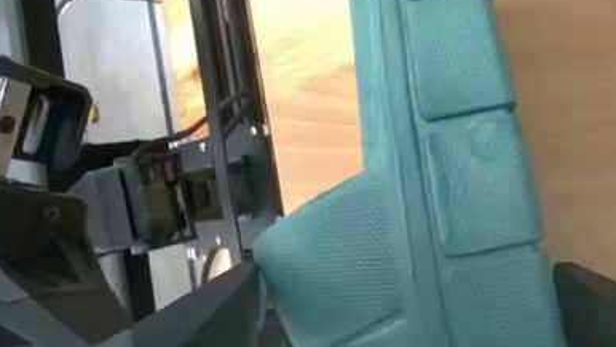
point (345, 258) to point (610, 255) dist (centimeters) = 9.5
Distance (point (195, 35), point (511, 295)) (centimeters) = 56.2
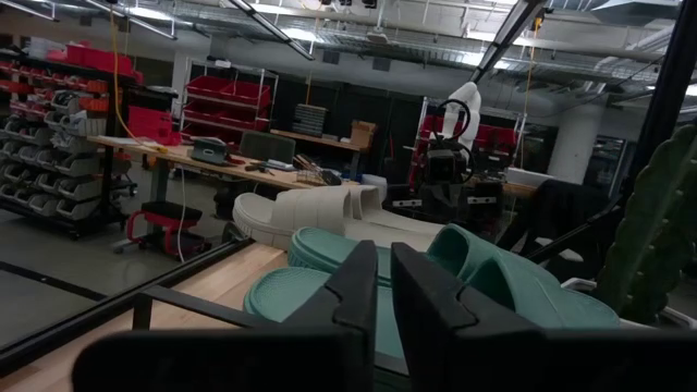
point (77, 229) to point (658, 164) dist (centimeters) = 363.2
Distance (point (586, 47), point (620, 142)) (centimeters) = 172.9
